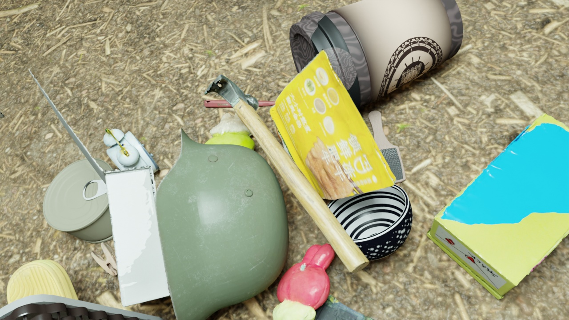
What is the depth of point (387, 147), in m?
0.634
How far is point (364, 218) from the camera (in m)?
0.518
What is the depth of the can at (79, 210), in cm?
68.3
